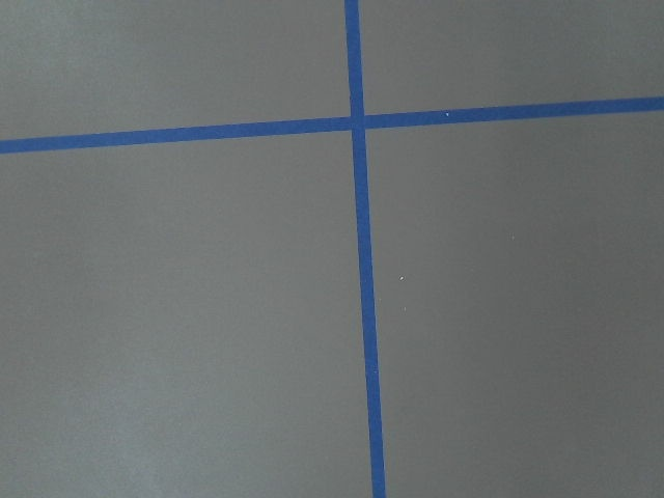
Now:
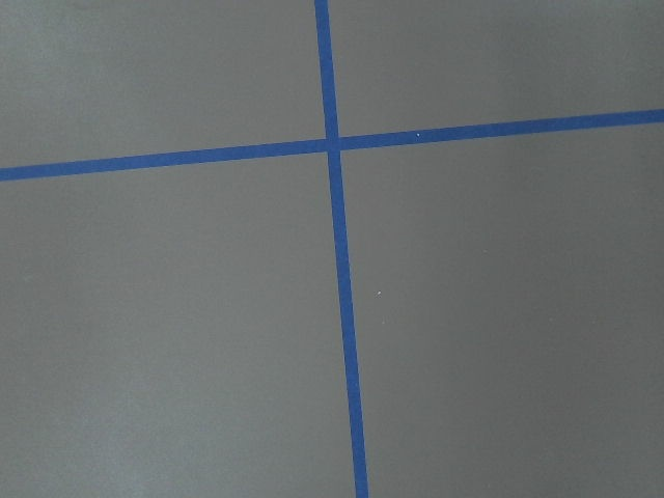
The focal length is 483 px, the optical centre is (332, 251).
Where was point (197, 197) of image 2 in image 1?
[215, 175]
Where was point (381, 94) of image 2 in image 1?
[409, 71]
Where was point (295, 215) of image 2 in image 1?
[316, 195]
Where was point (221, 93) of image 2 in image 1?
[242, 66]
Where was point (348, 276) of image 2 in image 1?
[369, 260]
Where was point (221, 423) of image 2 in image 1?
[235, 408]
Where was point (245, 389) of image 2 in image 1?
[260, 374]
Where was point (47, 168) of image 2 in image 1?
[59, 141]
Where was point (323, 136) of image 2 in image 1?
[348, 113]
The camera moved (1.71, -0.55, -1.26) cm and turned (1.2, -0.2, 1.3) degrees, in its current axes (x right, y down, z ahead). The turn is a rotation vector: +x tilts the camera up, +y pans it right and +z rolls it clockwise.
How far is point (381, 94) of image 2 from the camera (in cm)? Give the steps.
Same point in image 1: (409, 71)
Lens distortion: small
Without the rotation = (409, 71) rotated by (-1.2, 0.2, -1.3) degrees = (406, 81)
Disparity in x = 406 - 381 = 25 px
Pixels from centre = 406 - 332 = 74 px
Depth = (focal length * move right - pixels from centre * move ahead) / disparity = (483 * 1.71 - 74 * (-1.26)) / 25 = (825.93 - (-93.24)) / 25 = 919.17 / 25 = 36.8 cm
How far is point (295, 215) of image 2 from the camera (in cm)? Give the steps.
Same point in image 1: (316, 195)
Lens distortion: small
Without the rotation = (316, 195) rotated by (-1.2, 0.2, -1.3) degrees = (317, 206)
Disparity in x = 317 - 295 = 22 px
Pixels from centre = 317 - 332 = -15 px
Depth = (focal length * move right - pixels from centre * move ahead) / disparity = (483 * 1.71 - (-15) * (-1.26)) / 22 = (825.93 - 18.9) / 22 = 807.03 / 22 = 36.7 cm
